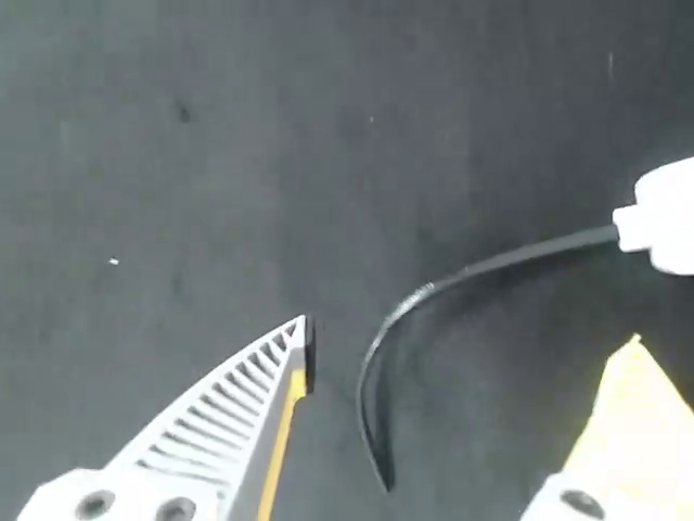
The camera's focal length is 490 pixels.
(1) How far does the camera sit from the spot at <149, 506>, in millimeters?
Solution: 72
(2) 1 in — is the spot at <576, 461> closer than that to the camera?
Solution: no
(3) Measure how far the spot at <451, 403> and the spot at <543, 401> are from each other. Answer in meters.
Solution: 0.029
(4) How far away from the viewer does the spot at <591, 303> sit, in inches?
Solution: 6.0
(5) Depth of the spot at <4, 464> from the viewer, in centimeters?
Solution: 22.9
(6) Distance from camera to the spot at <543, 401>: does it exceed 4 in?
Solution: yes
